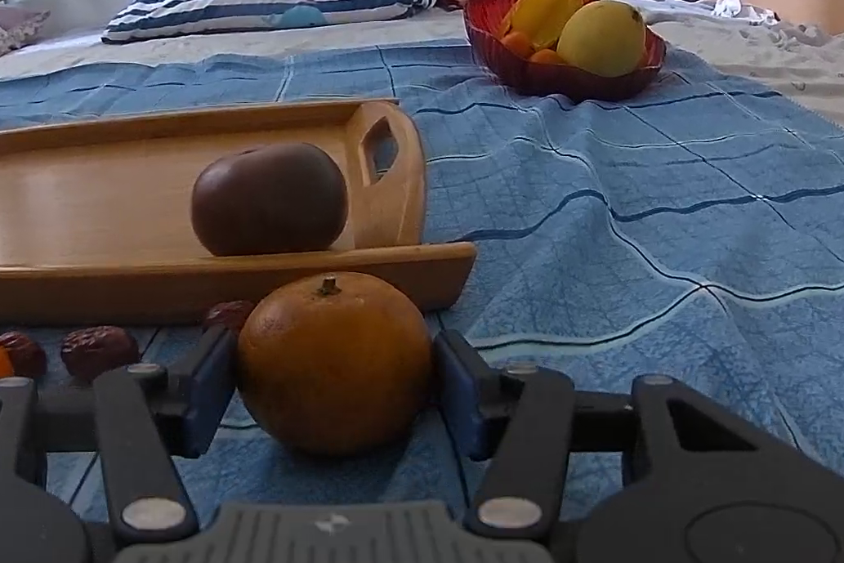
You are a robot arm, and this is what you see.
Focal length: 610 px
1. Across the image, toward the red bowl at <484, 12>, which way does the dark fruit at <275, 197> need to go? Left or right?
Right.
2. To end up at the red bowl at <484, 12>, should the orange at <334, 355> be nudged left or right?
Right.
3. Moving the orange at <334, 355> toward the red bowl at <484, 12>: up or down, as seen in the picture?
Up.
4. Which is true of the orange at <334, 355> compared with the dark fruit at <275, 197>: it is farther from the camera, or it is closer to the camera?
Closer.
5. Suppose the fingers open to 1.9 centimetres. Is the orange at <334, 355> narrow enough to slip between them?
No.
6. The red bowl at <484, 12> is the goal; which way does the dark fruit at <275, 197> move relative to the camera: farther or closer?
Farther.
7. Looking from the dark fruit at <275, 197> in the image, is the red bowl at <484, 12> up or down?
Up.
